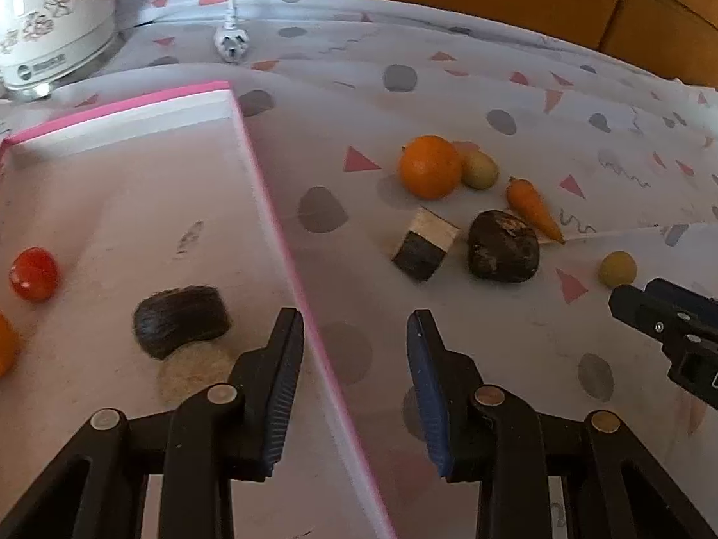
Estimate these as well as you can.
(1) Moving sideways at a steady speed, the carrot would exit the picture slowest by heading which way, left or right?
Solution: Left.
(2) If you stood in front of the camera looking at it, would the carrot be on your right?
Solution: No.
